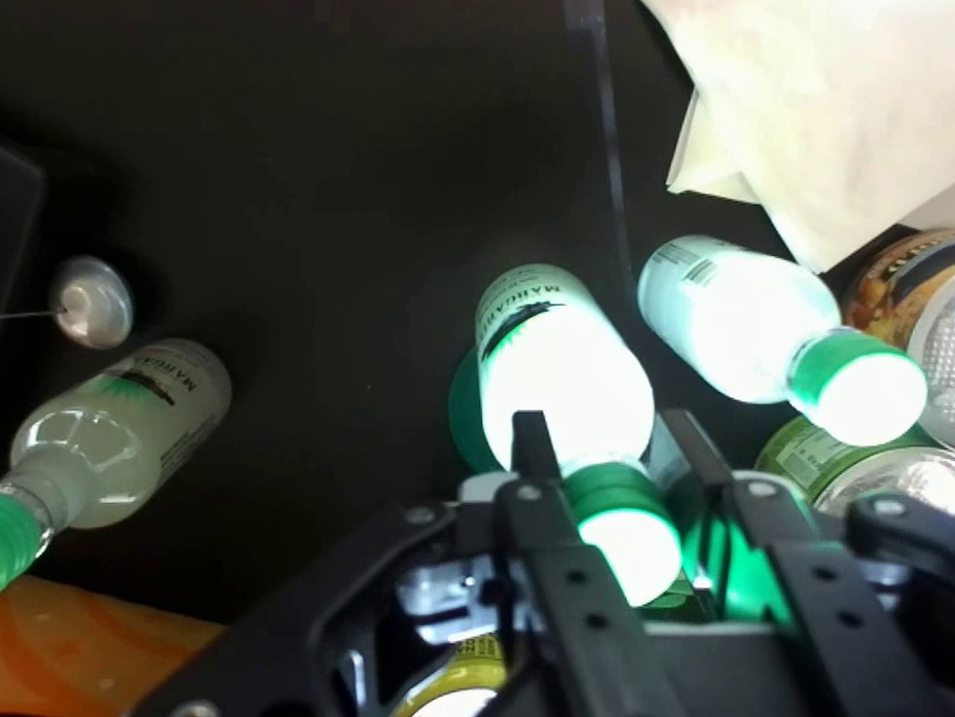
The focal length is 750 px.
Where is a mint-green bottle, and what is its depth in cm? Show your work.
Position in the image: (110, 435)
Endpoints: (33, 412), (101, 526)
Size in pixels = √((101 − 33)² + (526 − 412)²) = 133 px
Physical size ≈ 4.4 cm
Depth = focal length × physical size / size in pixels = 750 × 4.4 / 133 = 24.8 cm
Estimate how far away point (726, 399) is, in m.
0.356
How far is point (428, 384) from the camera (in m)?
0.355
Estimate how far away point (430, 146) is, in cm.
32.5
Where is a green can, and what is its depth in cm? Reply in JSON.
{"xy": [837, 471], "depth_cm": 30.7}
